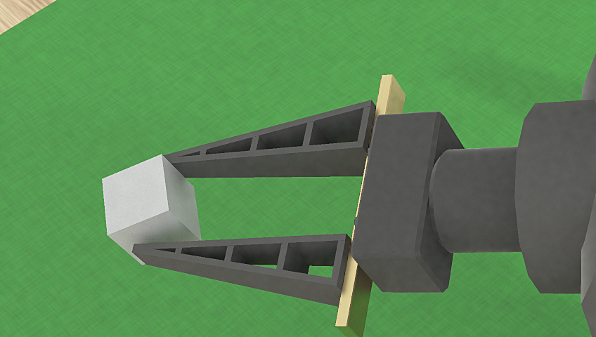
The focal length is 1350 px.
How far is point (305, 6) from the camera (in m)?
1.01
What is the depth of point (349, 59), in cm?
96.9
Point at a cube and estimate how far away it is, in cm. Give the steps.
Pixel: (150, 206)
Edges: (132, 166), (163, 241)
Size in pixels = √((163 - 132)² + (241 - 166)²) = 81 px
True size ≈ 3.9 cm
Distance = focal length × true size / size in pixels = 1350 × 3.9 / 81 = 65.0 cm
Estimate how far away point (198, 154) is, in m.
0.65
